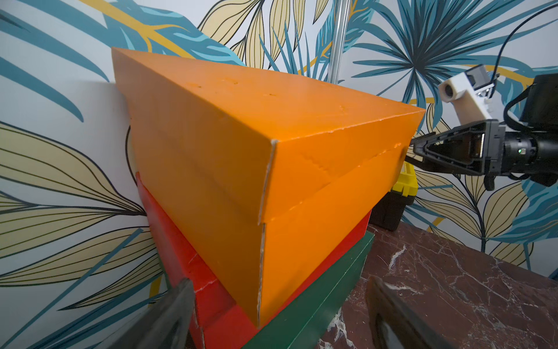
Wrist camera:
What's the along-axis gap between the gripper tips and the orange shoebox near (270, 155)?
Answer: 0.006 m
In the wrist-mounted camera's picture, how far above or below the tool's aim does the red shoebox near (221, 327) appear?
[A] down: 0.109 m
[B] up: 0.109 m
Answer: [A]
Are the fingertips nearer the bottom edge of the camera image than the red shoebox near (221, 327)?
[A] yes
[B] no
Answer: [B]
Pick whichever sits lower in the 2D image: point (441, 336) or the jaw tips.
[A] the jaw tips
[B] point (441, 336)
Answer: [B]
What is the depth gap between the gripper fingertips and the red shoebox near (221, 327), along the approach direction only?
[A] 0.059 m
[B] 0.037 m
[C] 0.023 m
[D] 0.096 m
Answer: [B]
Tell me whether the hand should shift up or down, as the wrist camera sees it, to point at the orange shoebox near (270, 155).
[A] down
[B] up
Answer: [B]
